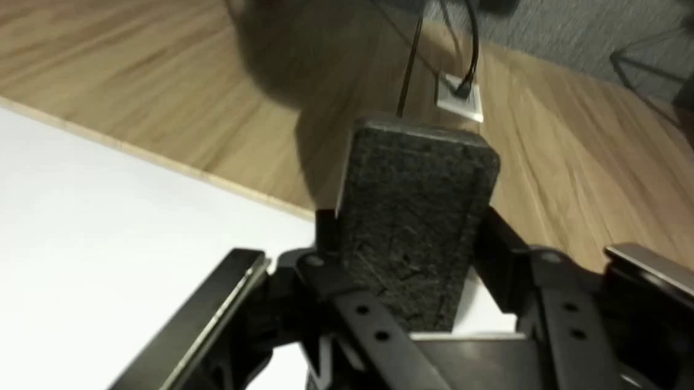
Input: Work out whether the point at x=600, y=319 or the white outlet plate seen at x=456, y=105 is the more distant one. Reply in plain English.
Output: Out of the point at x=600, y=319 and the white outlet plate seen at x=456, y=105, the one further from the camera is the white outlet plate seen at x=456, y=105.
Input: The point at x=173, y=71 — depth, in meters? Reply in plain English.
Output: The z-distance from the camera to the point at x=173, y=71 is 0.607 meters.
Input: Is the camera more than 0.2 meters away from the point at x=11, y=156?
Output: Yes
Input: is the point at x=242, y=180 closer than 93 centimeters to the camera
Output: Yes
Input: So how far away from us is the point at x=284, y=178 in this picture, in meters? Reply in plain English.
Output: The range from the camera to the point at x=284, y=178 is 0.497 meters.
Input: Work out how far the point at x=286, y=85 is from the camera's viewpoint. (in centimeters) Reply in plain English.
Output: The depth of the point at x=286, y=85 is 66.8 centimeters.
